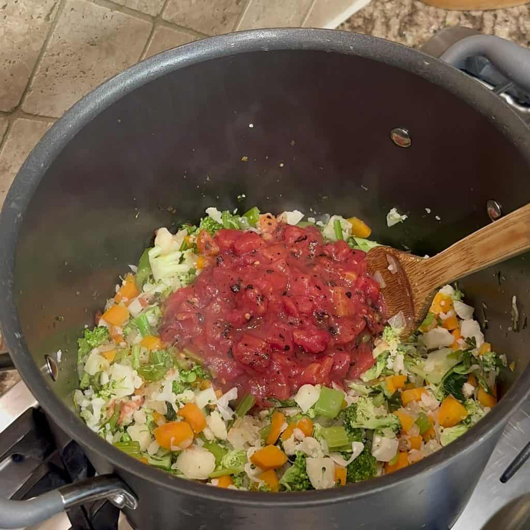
Prompt: Can you tell how far pixel (31,76) is from the camera? Tell me briefly.
Response: Somewhere near 49.2 cm.

Prompt: From the viewpoint of this shot, is the cauliflower piece @ (196,462) under 98 cm away? Answer yes or no.
Response: Yes.

Prompt: What distance separates the diced carrot @ (174,435) from the camera? Tell me briefly.
Response: It's about 49.2 cm away.

Prompt: i need the depth for the crushed tomato pile @ (277,310)
Tell me briefly.
Response: About 52.9 cm.

Prompt: What's the camera depth reading for the broccoli floret @ (369,416)? Tell me briefly.
Response: It's about 49.7 cm away.

Prompt: Could you check if pixel (126,137) is closer to the camera than 20 cm? Answer yes or no.
Response: No.

Prompt: Pixel (89,166) is how far from the camera? Tell me briefly.
Response: Roughly 48.0 cm.

